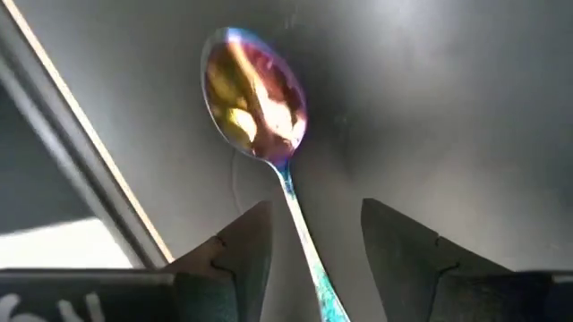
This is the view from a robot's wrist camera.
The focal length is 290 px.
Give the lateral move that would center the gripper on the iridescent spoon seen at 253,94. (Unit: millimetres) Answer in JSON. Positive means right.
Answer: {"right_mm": -26}
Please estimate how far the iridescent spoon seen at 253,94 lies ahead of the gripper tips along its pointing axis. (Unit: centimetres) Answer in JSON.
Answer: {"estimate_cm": 2.5}
